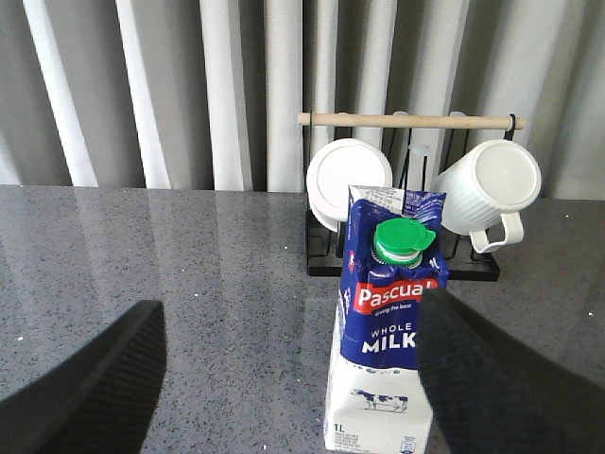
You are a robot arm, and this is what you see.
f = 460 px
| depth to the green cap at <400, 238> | 27.5 centimetres |
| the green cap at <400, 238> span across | 3.0 centimetres |
